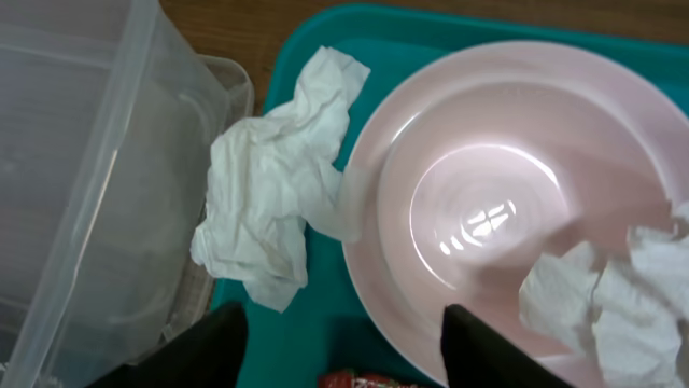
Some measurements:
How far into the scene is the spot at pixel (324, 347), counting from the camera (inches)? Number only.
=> 7.8
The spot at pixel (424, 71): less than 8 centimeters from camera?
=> Nope
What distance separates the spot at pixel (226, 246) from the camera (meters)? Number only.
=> 0.177
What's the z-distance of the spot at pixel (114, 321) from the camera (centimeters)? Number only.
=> 20.0
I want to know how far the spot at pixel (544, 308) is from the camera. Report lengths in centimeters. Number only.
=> 13.4
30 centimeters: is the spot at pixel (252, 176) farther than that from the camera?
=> Nope
